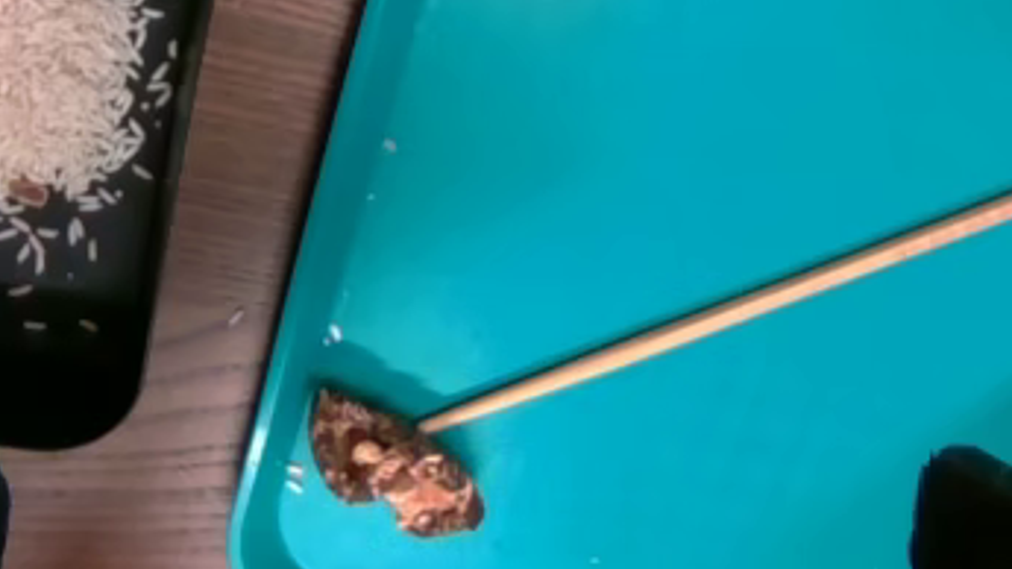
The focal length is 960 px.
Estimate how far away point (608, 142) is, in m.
0.30
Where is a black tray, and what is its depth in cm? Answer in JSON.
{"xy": [74, 356], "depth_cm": 28.8}
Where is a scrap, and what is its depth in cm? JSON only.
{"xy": [397, 461], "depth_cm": 29.6}
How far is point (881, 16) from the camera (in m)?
0.30
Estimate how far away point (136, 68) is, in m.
0.27
